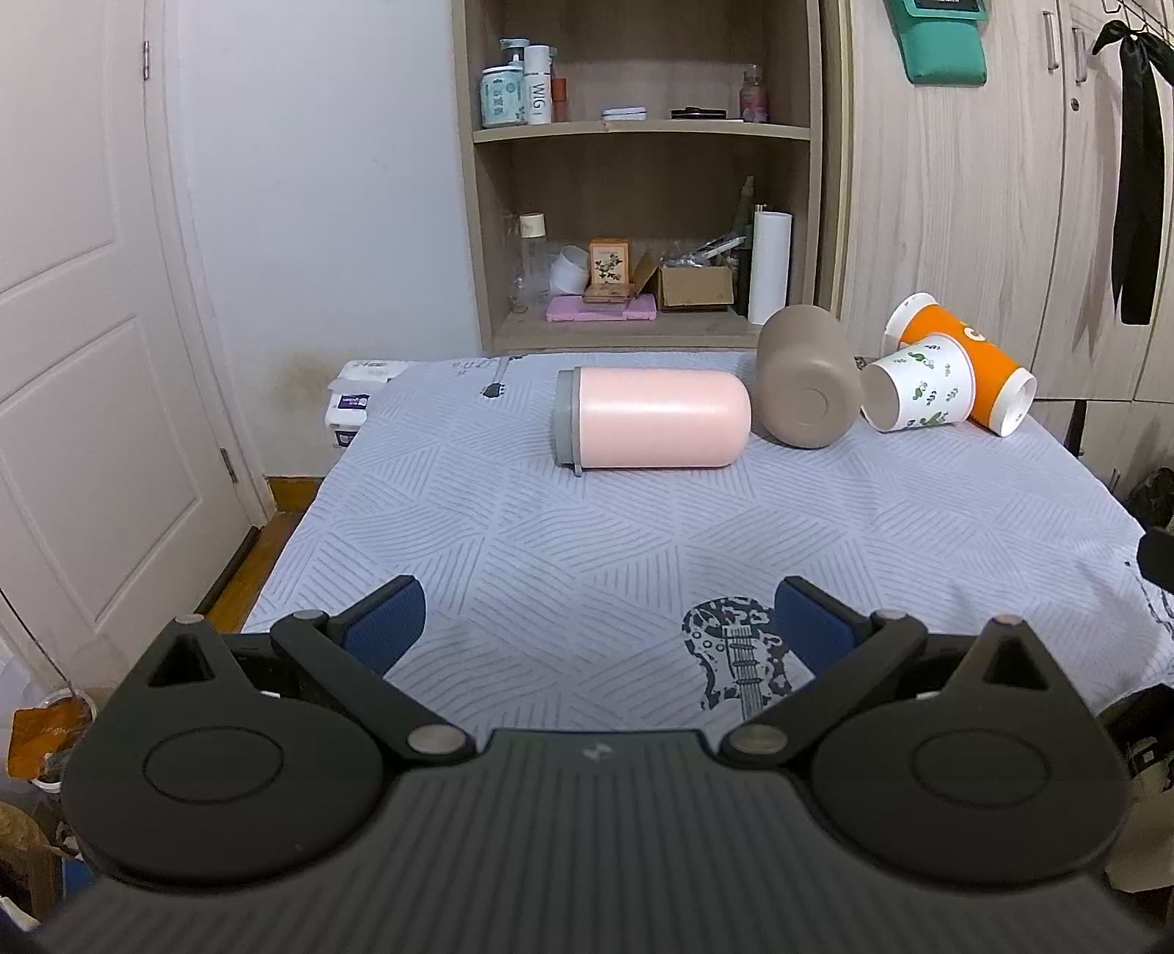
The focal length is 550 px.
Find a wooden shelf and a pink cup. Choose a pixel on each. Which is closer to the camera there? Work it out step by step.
Wooden shelf: pixel (639, 184), depth ≈ 92.0 cm
Pink cup: pixel (654, 419), depth ≈ 31.8 cm
Comparison: 31.8 < 92.0
Answer: pink cup
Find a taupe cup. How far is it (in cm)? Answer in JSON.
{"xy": [808, 386], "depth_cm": 33.1}
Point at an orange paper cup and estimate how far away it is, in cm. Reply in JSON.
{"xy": [993, 370], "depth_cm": 35.2}
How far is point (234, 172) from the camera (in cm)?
96.2
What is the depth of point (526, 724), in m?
0.193
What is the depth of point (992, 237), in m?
0.588
